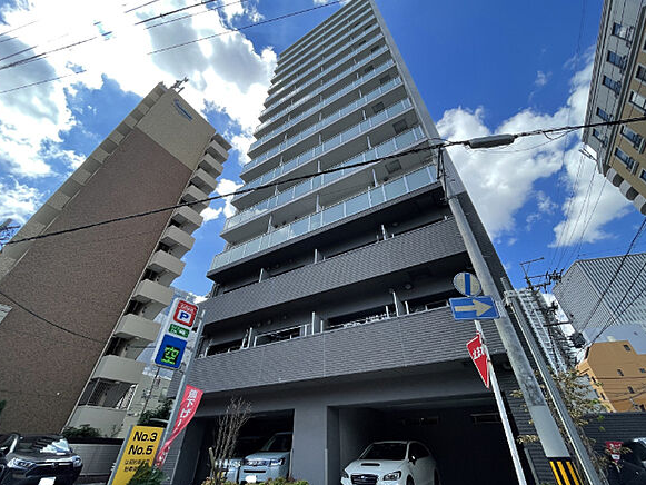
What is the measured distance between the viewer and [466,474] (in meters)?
8.25

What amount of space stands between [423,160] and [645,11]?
17799 mm

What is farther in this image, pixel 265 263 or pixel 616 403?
pixel 616 403

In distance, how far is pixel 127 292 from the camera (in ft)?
55.5

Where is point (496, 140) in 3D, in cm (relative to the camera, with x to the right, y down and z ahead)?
(278, -164, 429)

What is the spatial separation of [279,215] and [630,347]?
60383 millimetres

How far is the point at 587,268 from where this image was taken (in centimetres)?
4468

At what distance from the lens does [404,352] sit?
684cm

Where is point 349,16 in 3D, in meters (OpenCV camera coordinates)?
(2.60, -21.87, 25.92)

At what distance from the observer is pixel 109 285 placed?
1624cm

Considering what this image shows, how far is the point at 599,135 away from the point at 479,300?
32783mm

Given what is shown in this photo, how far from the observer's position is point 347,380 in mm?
8032

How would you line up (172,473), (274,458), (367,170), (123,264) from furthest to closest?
1. (123,264)
2. (367,170)
3. (172,473)
4. (274,458)

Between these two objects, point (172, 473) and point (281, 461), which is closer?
point (281, 461)

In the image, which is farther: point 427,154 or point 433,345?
point 427,154

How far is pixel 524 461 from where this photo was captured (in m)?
7.76

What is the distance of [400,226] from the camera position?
35.8 ft

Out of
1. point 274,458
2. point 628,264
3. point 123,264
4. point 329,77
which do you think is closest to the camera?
point 274,458

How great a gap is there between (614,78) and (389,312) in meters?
28.2

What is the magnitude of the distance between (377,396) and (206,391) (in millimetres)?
6197

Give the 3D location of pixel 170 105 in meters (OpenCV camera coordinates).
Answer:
(-13.42, -12.17, 23.96)

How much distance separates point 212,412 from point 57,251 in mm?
12696

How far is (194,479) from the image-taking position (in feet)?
33.0
